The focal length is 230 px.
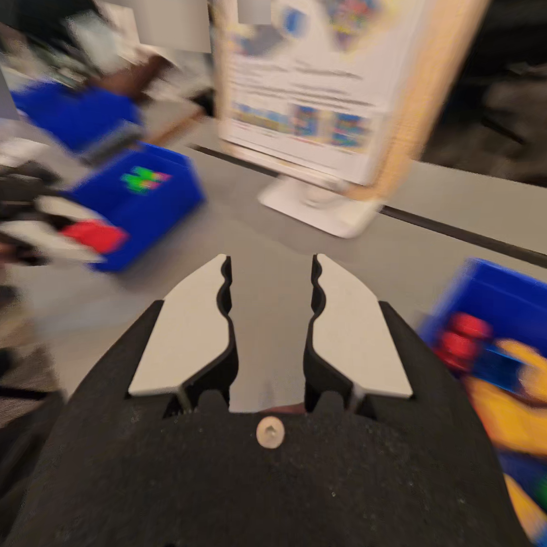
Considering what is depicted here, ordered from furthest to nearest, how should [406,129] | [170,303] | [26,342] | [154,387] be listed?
[26,342]
[406,129]
[170,303]
[154,387]

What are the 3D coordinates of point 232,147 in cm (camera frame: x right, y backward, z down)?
(-7.7, -42.7, -23.5)

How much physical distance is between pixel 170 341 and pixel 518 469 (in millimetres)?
341

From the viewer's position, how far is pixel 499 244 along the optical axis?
0.354 meters

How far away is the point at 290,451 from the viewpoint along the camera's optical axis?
0.152 ft

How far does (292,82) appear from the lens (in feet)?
1.022

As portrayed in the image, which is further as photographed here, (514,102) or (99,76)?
(514,102)

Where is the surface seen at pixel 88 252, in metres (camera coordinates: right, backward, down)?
(-0.237, -0.293, -0.027)

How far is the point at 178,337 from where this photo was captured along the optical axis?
75 mm

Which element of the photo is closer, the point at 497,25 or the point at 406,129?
the point at 406,129

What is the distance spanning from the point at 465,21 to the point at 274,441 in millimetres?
341

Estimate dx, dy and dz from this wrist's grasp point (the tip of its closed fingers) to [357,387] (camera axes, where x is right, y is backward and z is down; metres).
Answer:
(0.023, 0.082, 0.041)

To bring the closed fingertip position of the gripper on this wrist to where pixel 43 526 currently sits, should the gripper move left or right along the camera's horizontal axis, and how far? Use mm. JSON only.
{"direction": "left", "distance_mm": 39}

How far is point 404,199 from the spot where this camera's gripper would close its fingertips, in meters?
0.417

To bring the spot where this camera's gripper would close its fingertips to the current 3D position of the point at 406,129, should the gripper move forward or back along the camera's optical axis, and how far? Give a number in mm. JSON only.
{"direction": "forward", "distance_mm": 108}

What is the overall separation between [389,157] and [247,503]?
322 mm

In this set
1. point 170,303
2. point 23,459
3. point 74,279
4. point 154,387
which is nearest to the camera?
point 154,387

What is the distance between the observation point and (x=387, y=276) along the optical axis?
36.2 centimetres

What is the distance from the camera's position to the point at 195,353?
0.070 meters

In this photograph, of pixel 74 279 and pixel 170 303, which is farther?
pixel 74 279

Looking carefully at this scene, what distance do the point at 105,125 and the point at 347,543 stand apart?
112.8cm

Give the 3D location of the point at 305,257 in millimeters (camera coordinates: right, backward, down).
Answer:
(58, -413, -28)

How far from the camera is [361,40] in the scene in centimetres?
24.9

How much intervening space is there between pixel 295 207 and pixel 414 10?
11.97 inches

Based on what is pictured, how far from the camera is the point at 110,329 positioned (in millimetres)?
407

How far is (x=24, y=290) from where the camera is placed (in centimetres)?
51.2

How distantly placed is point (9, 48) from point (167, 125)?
5.640 ft
